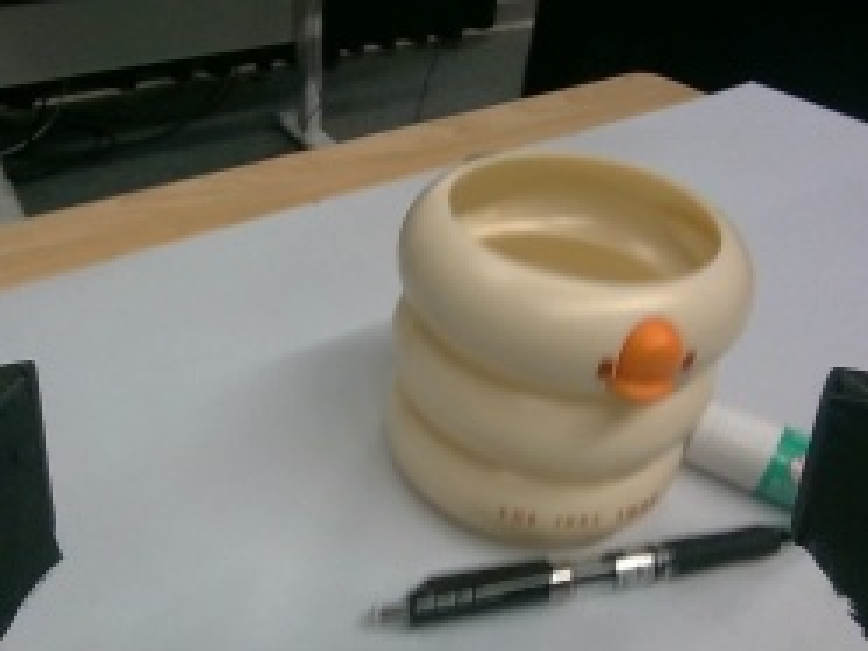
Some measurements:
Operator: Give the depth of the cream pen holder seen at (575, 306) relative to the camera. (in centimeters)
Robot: About 18.9 cm.
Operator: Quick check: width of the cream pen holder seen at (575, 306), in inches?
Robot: About 3.5 in across.
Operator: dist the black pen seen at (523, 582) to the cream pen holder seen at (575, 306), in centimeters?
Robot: It's about 8.9 cm.
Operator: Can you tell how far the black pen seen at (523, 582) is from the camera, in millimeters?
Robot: It's about 228 mm away.
